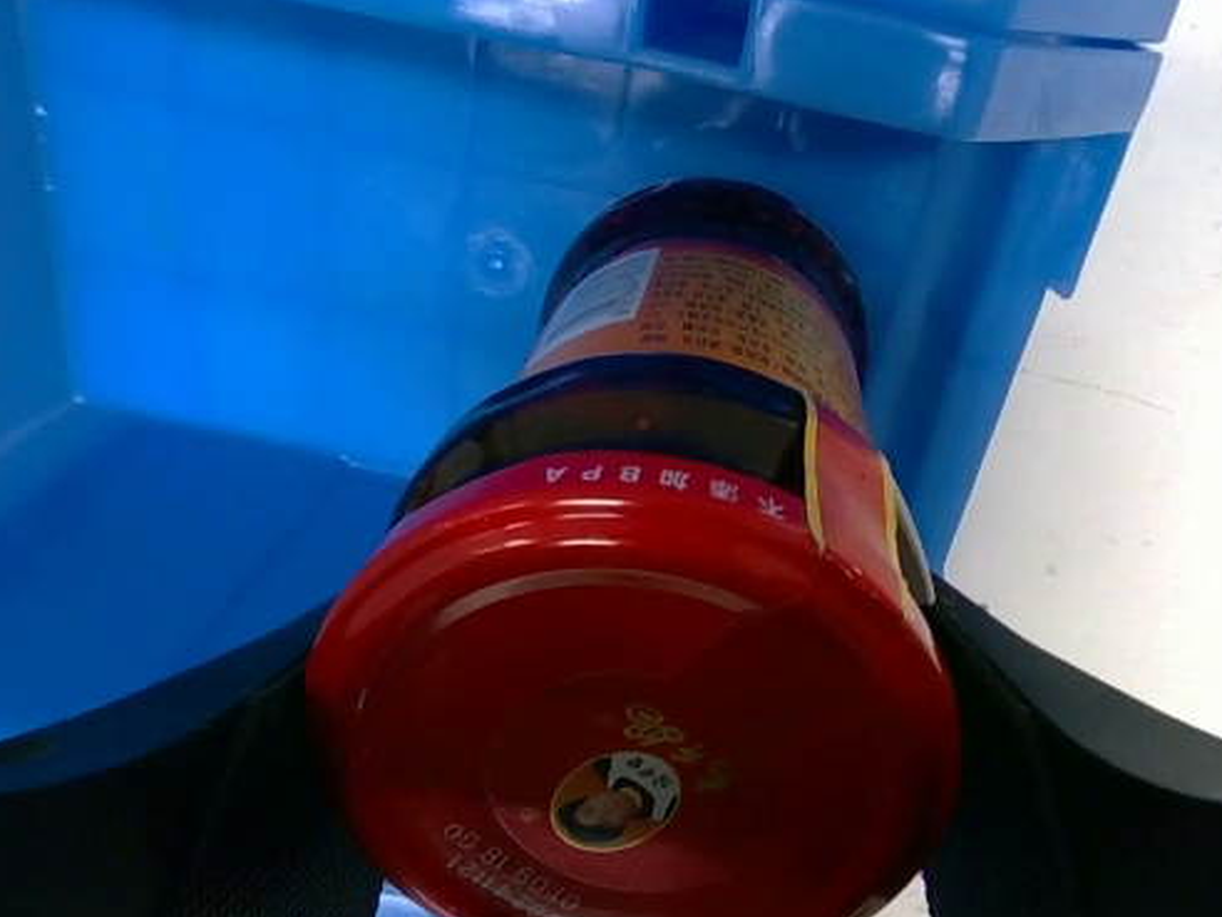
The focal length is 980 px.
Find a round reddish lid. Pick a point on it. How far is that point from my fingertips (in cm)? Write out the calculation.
Where the fingertips would meet: pixel (662, 573), depth ≈ 14.9 cm
Round reddish lid: pixel (644, 741), depth ≈ 9.3 cm
Ahead = object depth - fingertip depth = 9.3 - 14.9 = -5.6 cm
Right of the fingertips ≈ 0.1 cm
Down from the fingertips ≈ 1.0 cm
Total distance = sqrt(ahead^2 + right^2 + down^2) = sqrt((-5.6)^2 + 0.1^2 + 1.0^2) = 5.7 cm
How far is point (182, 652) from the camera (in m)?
0.202
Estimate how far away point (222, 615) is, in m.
0.213
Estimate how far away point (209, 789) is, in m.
0.080
